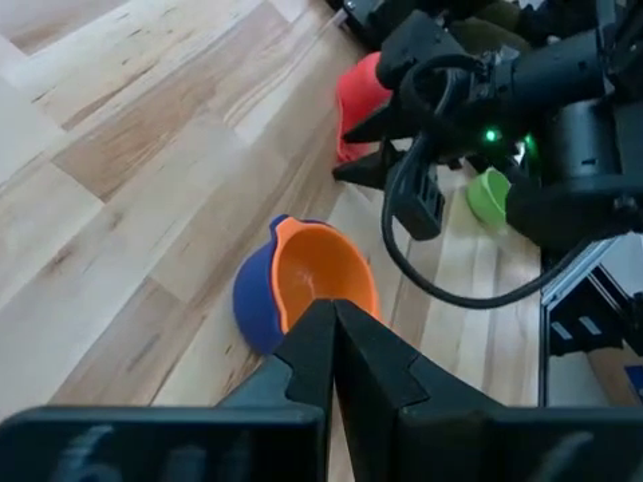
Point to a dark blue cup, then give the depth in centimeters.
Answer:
[253,297], 25.4 centimeters

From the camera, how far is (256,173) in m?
0.334

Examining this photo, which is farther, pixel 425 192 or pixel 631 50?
pixel 425 192

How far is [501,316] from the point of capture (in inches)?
19.53

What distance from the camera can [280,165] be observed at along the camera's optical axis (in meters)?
0.355

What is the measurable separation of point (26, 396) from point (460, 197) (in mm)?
476

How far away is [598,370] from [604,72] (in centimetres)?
301.3

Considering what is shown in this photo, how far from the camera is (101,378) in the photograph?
0.214 m

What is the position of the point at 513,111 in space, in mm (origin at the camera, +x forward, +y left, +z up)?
(285, -123, 83)

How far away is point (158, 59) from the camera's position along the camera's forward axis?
31.2 cm

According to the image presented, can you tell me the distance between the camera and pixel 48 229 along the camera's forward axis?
222mm

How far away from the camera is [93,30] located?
11.18 inches

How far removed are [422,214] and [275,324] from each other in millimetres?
127

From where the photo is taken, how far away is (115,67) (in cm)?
28.5

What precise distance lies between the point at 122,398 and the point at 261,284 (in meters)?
0.094

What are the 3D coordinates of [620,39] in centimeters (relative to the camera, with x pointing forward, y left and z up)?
(23.9, -15.8, 10.7)

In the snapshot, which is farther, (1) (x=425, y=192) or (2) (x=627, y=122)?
(1) (x=425, y=192)

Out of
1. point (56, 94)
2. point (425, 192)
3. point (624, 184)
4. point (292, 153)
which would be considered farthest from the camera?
point (292, 153)
